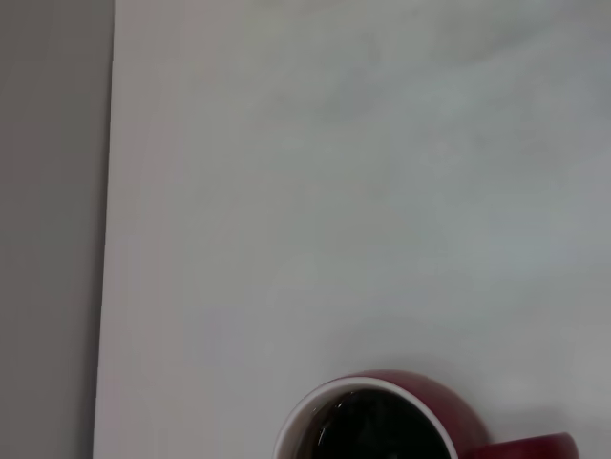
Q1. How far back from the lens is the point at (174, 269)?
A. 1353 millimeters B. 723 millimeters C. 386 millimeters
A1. C

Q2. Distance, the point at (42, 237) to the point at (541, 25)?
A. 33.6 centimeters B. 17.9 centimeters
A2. A

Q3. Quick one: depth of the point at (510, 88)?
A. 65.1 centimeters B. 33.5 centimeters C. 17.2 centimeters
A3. B

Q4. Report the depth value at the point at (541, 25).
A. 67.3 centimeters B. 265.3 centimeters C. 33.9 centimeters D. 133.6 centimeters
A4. C

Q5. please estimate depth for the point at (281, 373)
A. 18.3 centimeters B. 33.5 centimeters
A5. B

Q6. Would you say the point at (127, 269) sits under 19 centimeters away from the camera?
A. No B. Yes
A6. A

